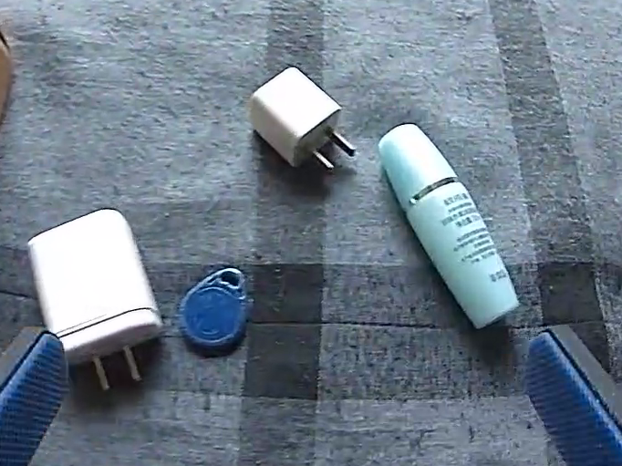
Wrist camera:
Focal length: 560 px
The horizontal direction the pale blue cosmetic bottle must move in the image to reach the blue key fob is left.
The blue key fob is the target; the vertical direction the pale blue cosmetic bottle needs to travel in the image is down.
